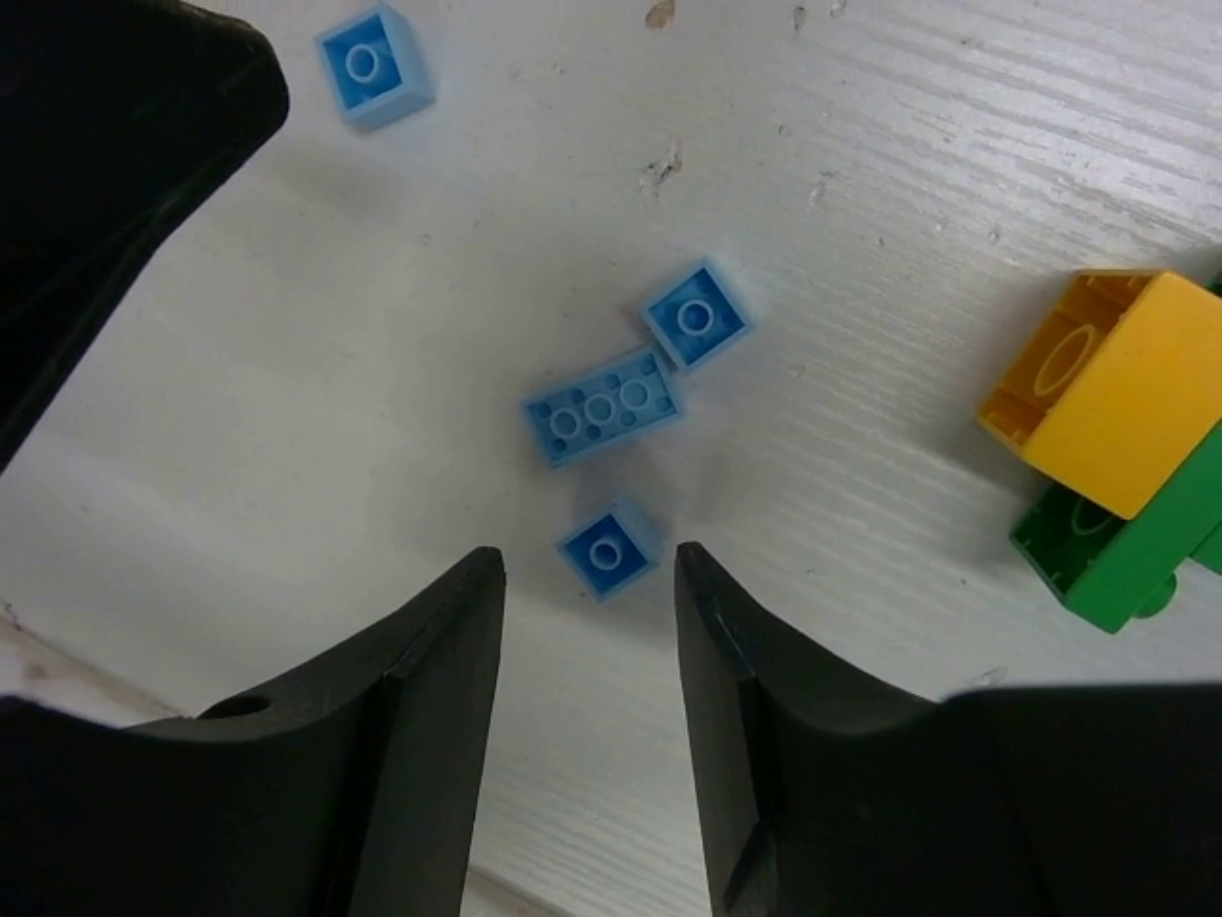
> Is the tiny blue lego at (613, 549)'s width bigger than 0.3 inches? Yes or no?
yes
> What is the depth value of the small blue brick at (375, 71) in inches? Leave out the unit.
5.4
